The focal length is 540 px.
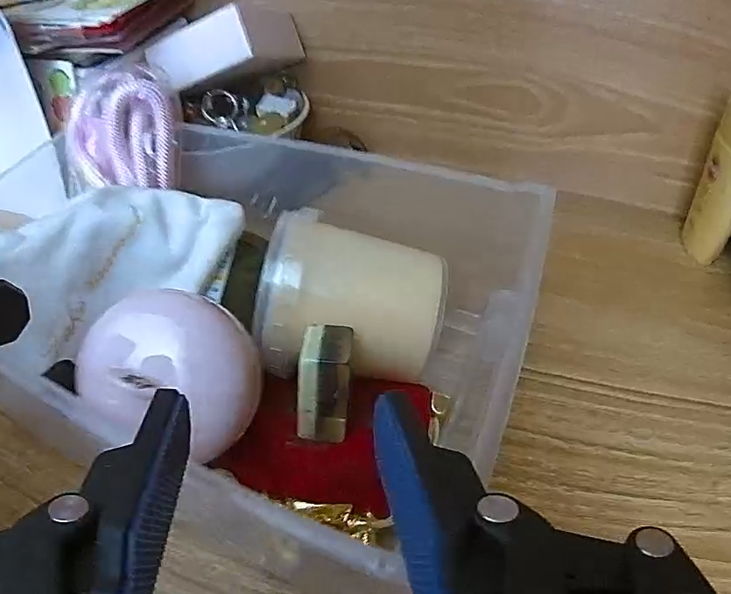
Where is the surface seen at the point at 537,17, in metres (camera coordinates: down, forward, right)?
(-0.161, 0.278, 0.107)

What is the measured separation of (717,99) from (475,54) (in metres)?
0.161

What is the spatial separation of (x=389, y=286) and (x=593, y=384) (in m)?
0.118

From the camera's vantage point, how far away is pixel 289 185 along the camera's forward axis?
25.2 centimetres

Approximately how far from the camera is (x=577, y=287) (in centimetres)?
28.3

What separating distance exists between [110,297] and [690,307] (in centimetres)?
29.8

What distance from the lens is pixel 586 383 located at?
0.238 meters

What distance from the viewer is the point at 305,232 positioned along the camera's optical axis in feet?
0.646

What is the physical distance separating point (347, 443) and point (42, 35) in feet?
0.883

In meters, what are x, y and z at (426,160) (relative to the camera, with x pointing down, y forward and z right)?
(-0.092, 0.360, 0.043)

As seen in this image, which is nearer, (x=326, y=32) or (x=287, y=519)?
(x=287, y=519)

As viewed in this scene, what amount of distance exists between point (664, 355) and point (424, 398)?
0.453 ft

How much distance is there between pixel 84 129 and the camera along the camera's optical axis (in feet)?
0.806

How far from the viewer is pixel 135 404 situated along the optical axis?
149mm

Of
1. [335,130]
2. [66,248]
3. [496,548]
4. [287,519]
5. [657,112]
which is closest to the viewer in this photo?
[496,548]

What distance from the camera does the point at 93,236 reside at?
188 mm

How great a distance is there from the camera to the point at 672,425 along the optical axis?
0.219 metres

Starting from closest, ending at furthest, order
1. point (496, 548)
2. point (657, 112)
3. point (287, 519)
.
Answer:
1. point (496, 548)
2. point (287, 519)
3. point (657, 112)

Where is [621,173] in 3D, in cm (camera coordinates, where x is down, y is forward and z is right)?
(-7.9, 32.7, 17.3)

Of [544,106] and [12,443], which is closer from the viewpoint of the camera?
[12,443]

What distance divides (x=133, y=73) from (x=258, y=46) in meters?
0.073

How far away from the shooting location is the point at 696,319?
0.267 m

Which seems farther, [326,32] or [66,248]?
[326,32]
